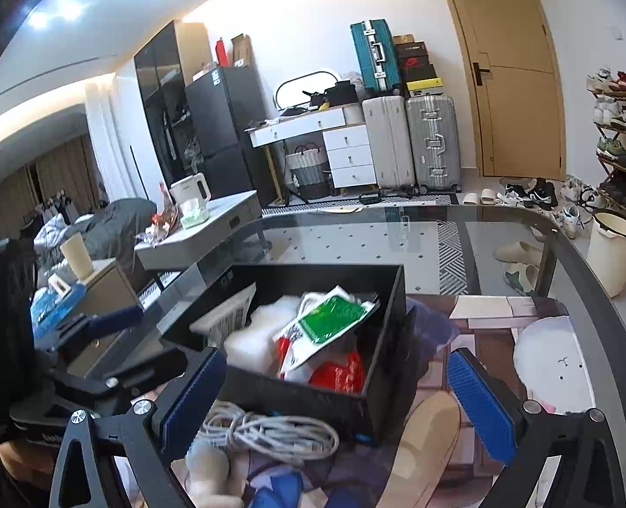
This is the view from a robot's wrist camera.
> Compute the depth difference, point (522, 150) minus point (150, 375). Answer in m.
1.58 m
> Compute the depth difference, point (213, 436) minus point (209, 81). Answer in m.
-1.79 m
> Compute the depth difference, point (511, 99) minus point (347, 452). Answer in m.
1.38 m
